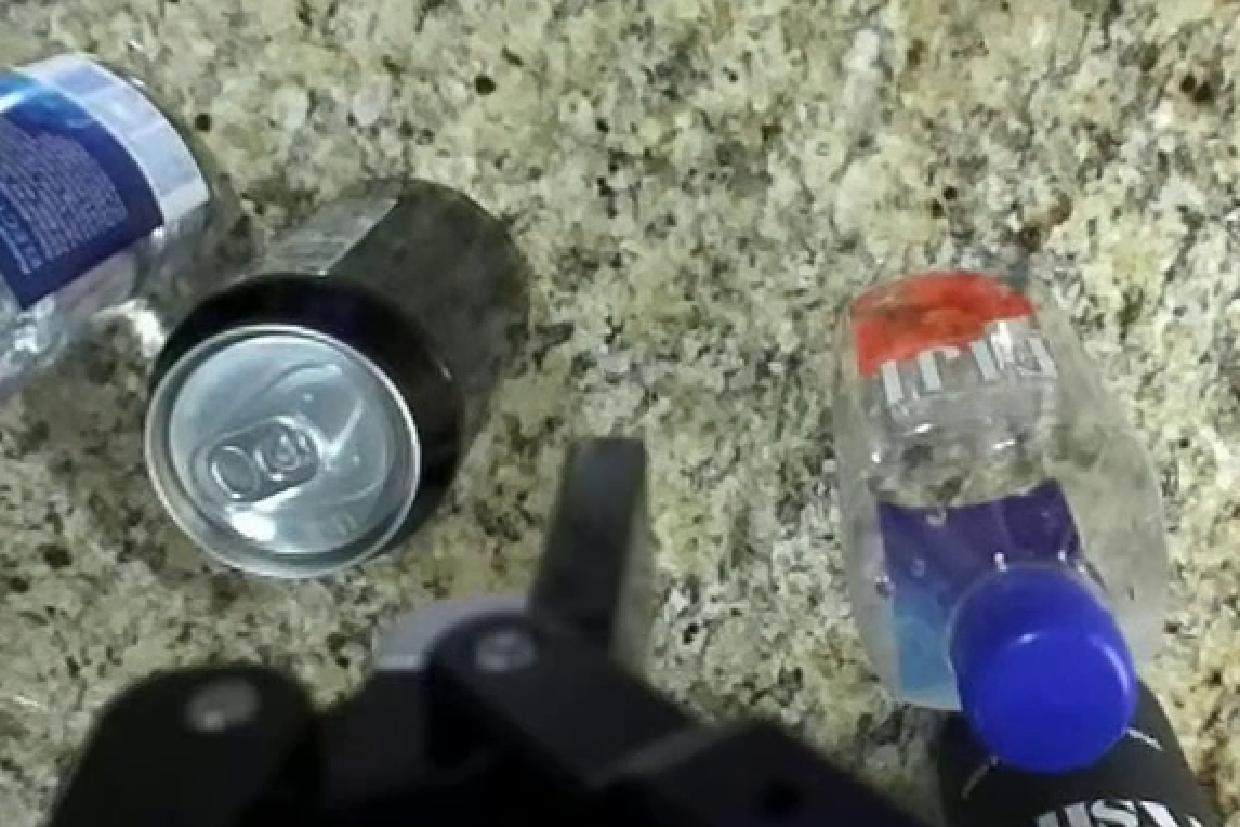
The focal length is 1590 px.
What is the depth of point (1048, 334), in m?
0.361
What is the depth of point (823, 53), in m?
0.413
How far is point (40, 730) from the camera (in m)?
0.470
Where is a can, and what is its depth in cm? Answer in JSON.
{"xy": [334, 364], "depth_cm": 31.2}
